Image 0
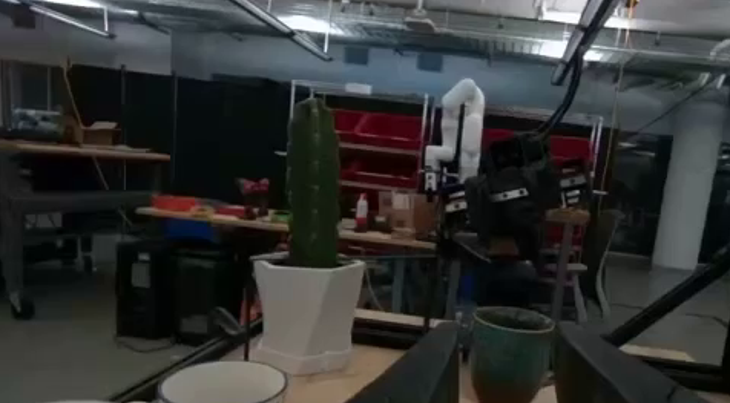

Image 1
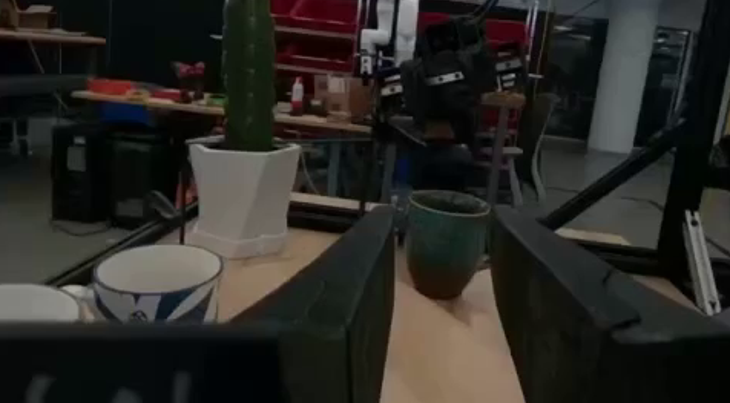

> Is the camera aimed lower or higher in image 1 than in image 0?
lower
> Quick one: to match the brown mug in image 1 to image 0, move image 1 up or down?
down
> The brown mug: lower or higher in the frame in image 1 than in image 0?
higher
